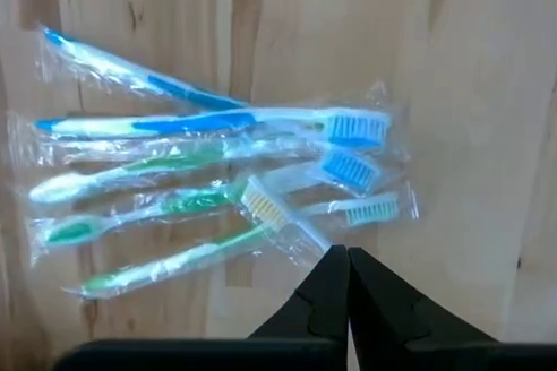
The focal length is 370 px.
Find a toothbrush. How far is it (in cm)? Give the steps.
Position in the image: (111, 66)
Opposite edges: (46, 41), (225, 109)
Apparent span = sqrt((225 - 46)^2 + (109 - 41)^2) = 191 px
Physical span: about 9.8 cm
Depth = focal length * physical span / apparent span = 370 * 9.8 / 191 = 19.0 cm
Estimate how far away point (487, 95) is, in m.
0.205
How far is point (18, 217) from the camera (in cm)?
20.7
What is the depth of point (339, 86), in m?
0.200
